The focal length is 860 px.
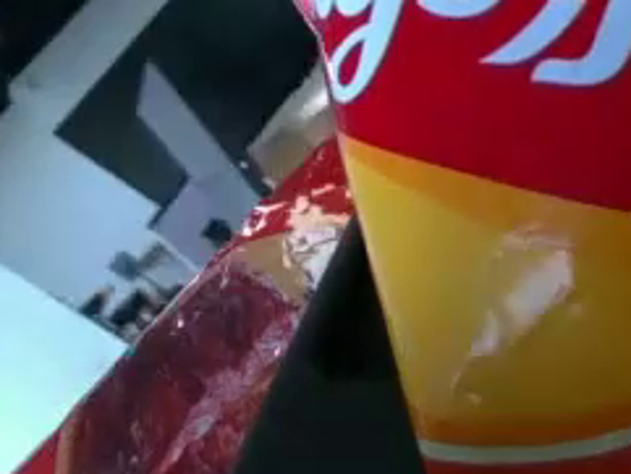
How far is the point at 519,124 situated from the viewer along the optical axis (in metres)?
0.062

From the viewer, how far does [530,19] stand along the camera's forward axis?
0.060 meters

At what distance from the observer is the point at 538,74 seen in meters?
0.061

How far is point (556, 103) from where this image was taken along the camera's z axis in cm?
6.1

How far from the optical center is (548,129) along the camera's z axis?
62mm

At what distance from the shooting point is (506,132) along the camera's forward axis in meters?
0.063
